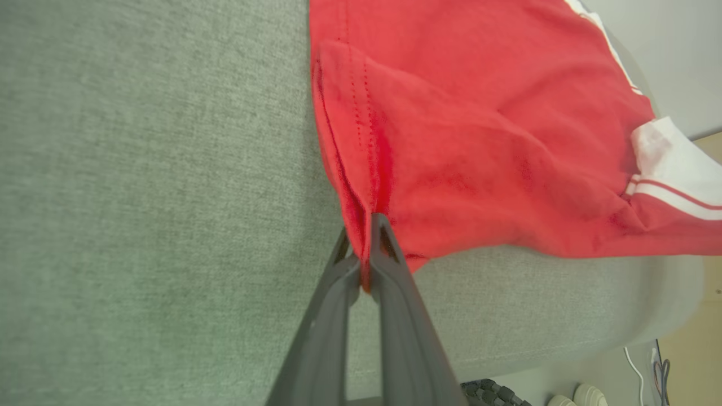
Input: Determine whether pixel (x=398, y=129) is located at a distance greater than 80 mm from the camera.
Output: Yes.
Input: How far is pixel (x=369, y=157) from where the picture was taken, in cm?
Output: 11.7 cm, roughly.
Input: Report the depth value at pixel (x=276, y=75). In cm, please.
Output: Its depth is about 10.8 cm.
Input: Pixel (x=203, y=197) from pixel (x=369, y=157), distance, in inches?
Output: Roughly 2.6 in.
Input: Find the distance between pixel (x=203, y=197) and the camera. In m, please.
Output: Pixel (x=203, y=197) sits about 0.093 m away.
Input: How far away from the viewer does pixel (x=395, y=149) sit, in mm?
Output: Pixel (x=395, y=149) sits about 120 mm away.
